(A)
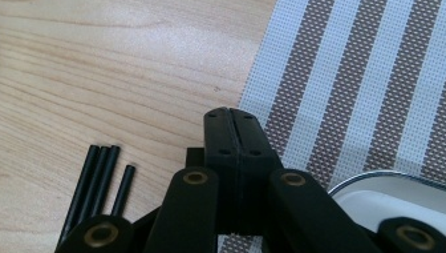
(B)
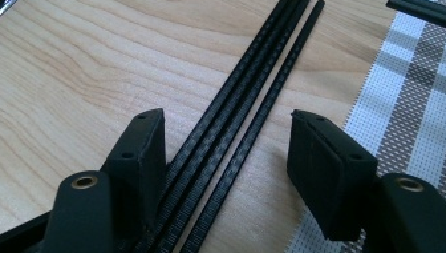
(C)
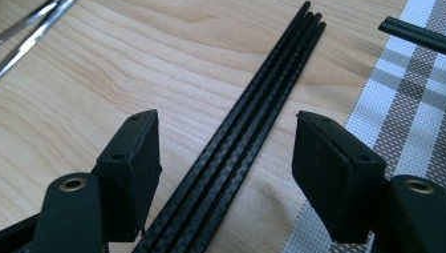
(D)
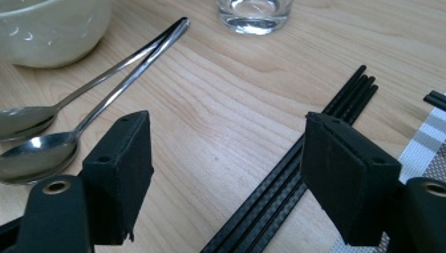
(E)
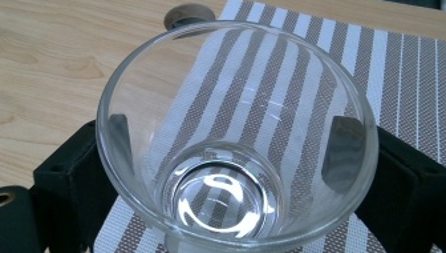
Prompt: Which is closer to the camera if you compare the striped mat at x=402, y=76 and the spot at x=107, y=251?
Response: the spot at x=107, y=251

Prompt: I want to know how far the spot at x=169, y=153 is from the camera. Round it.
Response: ~12 cm

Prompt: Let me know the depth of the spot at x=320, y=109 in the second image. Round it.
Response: ~12 cm

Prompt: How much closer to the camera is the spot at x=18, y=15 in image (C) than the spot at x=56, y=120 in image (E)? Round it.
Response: 4 cm

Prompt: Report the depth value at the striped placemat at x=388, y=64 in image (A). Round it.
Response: ~13 cm

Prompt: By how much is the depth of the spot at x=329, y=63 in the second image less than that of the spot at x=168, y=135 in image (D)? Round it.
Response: 5 cm

